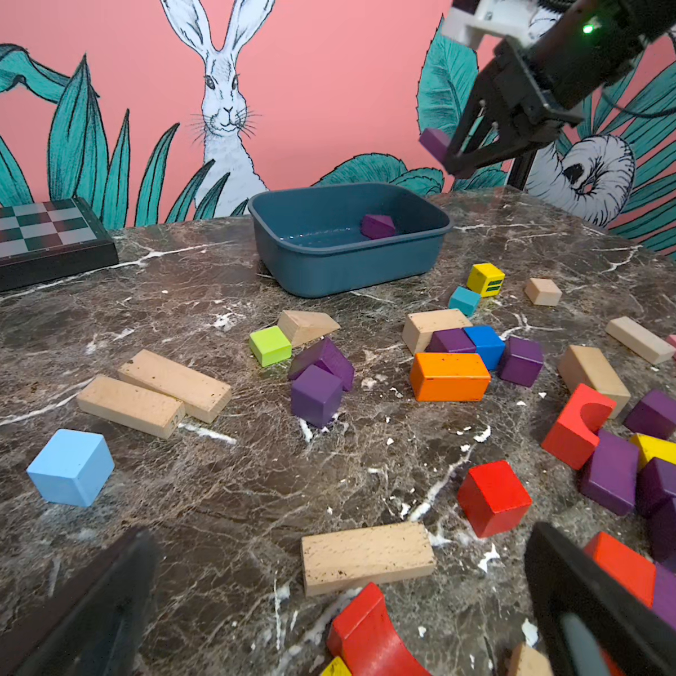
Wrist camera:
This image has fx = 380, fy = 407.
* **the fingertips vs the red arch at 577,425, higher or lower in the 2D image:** Lower.
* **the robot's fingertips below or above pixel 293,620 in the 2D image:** Above.
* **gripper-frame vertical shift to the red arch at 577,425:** Down 10.0 cm.
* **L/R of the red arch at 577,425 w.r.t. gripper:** Right.
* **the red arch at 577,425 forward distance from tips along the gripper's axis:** 15.9 cm.
